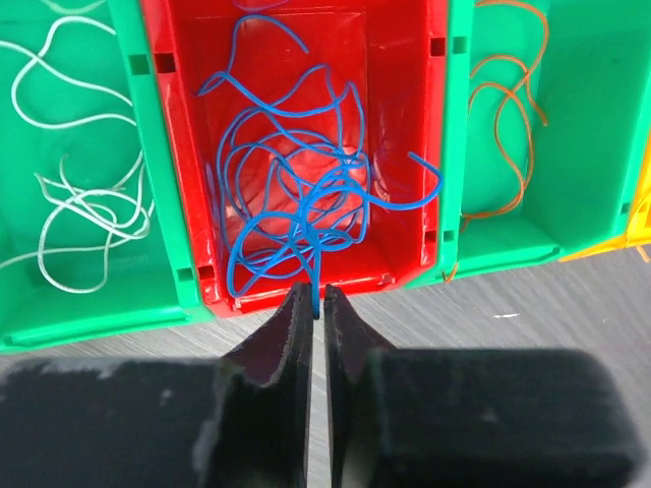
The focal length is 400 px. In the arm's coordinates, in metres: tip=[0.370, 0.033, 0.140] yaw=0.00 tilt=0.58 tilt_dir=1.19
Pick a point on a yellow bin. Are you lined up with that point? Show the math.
Yellow bin: pixel (636, 236)
Where the gripper would land: (279, 219)
Offset right in the picture ≈ 0.204 m
Offset up in the picture ≈ -0.006 m
Picture right, in the arm's axes = (cos(yaw), sin(yaw)) = (cos(0.00), sin(0.00)) = (1.000, 0.000)
Picture up, in the arm's axes = (-sin(yaw), cos(yaw)) = (0.000, 1.000)
Move = offset right · picture right + offset up · picture up = 0.204 · (1.000, 0.000) + (-0.006) · (0.000, 1.000) = (0.204, -0.006) m
Target = tip + move = (0.370, 0.033) + (0.204, -0.006) = (0.574, 0.027) m
Distance to move = √(0.204² + (-0.006)²) = 0.204 m
Lined up (within 0.02 m)? 0.204 ≥ 0.02, so no
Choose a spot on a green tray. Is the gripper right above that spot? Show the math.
Green tray: pixel (150, 292)
Where the gripper would land: (279, 219)
Offset right in the picture ≈ -0.079 m
Offset up in the picture ≈ -0.038 m
Picture right, in the arm's axes = (cos(yaw), sin(yaw)) = (cos(0.00), sin(0.00)) = (1.000, 0.000)
Picture up, in the arm's axes = (-sin(yaw), cos(yaw)) = (0.000, 1.000)
Move = offset right · picture right + offset up · picture up = -0.079 · (1.000, 0.000) + (-0.038) · (0.000, 1.000) = (-0.079, -0.038) m
Target = tip + move = (0.370, 0.033) + (-0.079, -0.038) = (0.291, -0.005) m
Distance to move = √((-0.079)² + (-0.038)²) = 0.088 m
Lined up (within 0.02 m)? 0.088 ≥ 0.02, so no
